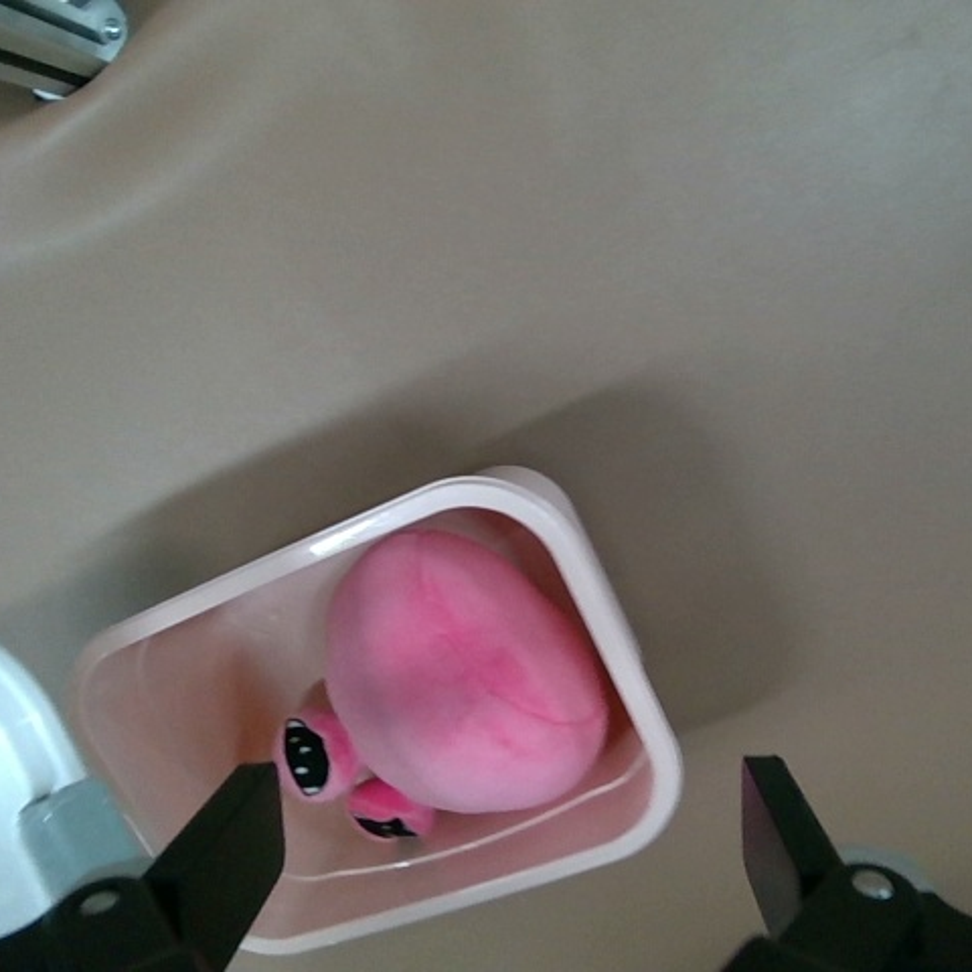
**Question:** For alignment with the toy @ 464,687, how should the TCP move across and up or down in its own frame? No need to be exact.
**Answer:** 4 cm to the left, 8 cm down

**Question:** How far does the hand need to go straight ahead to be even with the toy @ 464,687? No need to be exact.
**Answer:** 25 cm

